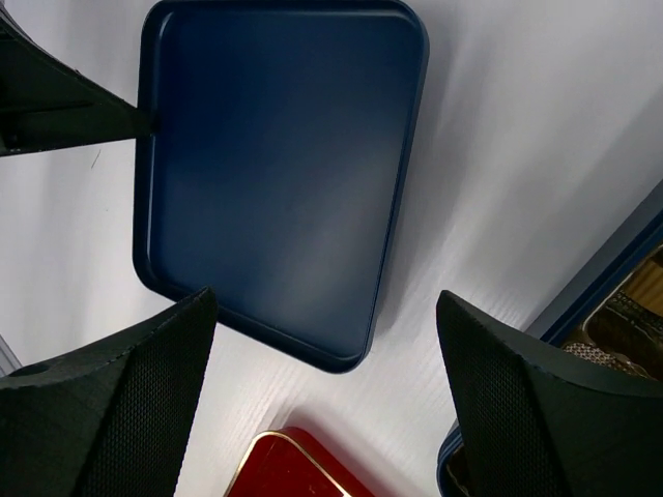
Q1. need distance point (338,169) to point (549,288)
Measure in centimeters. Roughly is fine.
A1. Straight line: 12 cm.

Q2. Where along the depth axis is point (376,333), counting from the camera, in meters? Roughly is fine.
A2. Looks like 0.24 m.

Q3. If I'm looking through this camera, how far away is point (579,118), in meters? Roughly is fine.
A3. The camera is 0.17 m from point (579,118).

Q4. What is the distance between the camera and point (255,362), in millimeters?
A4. Roughly 292 mm from the viewpoint.

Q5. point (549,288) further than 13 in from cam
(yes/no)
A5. No

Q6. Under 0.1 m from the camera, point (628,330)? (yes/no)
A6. No

